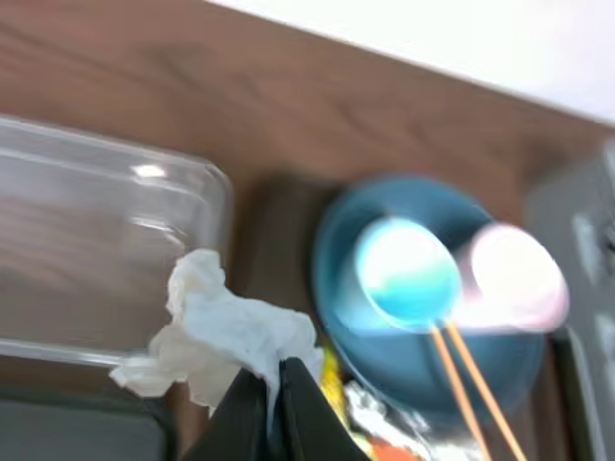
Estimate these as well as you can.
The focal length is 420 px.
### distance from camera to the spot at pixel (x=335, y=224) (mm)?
Approximately 344 mm.

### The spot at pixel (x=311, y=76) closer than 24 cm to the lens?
No.

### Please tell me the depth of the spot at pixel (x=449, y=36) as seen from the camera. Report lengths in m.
Approximately 0.479 m.

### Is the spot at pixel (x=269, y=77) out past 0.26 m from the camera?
Yes.

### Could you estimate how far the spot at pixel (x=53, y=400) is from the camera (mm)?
Approximately 265 mm.

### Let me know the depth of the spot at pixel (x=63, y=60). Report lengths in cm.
Approximately 36.9 cm.

